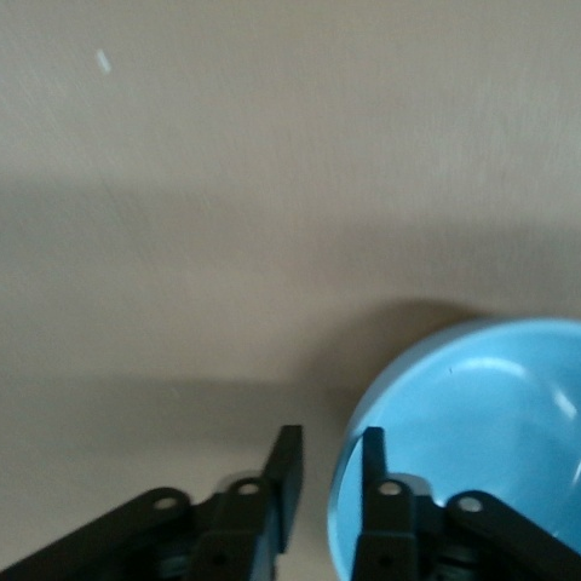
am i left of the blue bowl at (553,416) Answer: Yes
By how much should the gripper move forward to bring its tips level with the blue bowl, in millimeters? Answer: 35 mm
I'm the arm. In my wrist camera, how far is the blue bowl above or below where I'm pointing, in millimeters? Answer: 8 mm up
